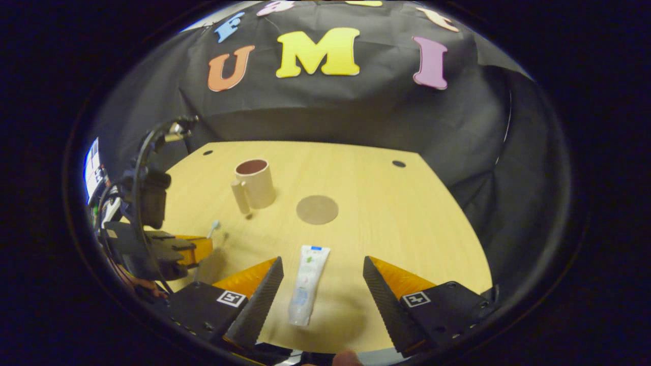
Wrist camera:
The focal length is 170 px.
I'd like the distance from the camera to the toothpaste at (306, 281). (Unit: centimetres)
That's 20.3 centimetres.
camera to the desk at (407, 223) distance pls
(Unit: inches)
It's 12.7 inches away.
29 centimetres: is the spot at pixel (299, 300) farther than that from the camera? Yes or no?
no
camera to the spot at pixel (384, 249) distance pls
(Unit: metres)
Its depth is about 0.270 metres.
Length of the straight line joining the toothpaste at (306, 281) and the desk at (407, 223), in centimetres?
About 24.9 centimetres apart.
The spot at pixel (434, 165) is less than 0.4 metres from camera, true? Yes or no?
no
